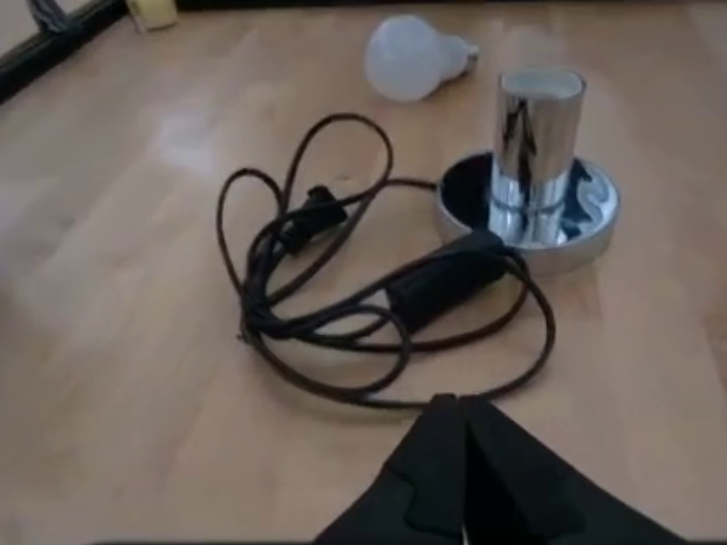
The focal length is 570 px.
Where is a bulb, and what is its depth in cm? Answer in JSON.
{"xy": [419, 58], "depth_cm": 41.7}
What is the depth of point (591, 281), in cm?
28.0
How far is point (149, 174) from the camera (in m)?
0.385
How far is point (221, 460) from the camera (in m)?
0.224
